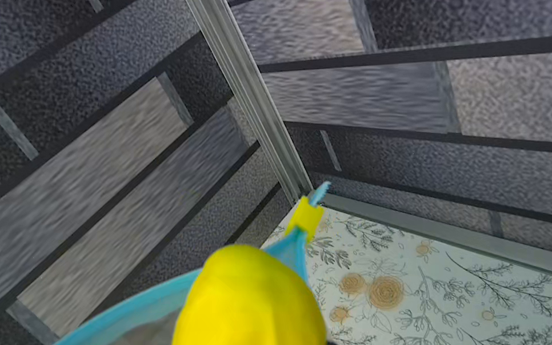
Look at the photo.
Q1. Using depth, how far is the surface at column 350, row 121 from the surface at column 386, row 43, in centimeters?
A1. 12.3 centimeters

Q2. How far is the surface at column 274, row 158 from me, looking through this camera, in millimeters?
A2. 634 millimeters

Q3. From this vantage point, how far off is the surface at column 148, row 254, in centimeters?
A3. 51.3 centimeters

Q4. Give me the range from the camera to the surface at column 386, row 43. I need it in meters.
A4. 0.396 meters

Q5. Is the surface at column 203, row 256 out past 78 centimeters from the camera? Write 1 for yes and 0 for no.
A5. 0

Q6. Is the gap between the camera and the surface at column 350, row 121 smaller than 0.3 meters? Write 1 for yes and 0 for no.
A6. 0

